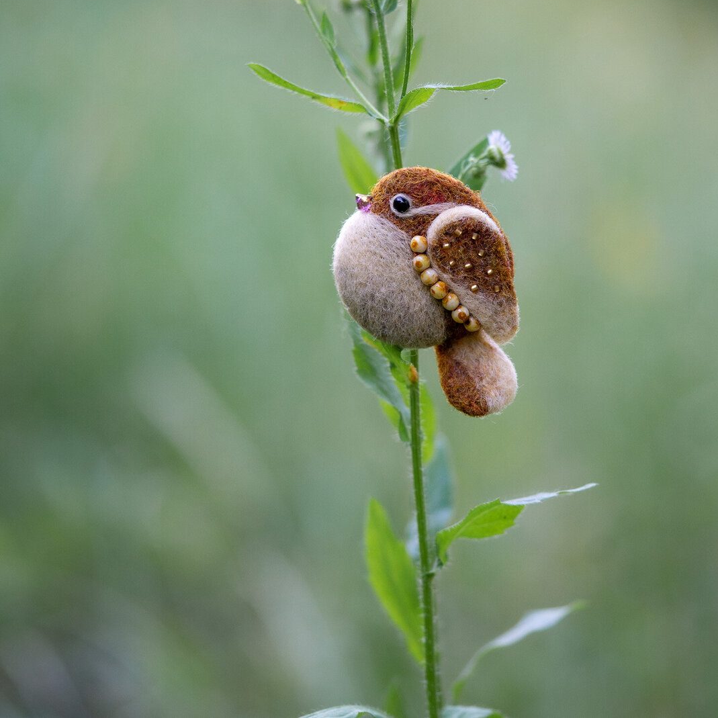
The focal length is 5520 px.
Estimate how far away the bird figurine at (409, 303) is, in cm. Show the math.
Edges: (456, 177), (456, 408)
Physical span ≈ 5.7 cm
Span in the image = 408 - 177 = 231 px
Distance from the camera = focal length × physical span / span in the image = 5520 × 5.7 / 231 = 136.2 cm
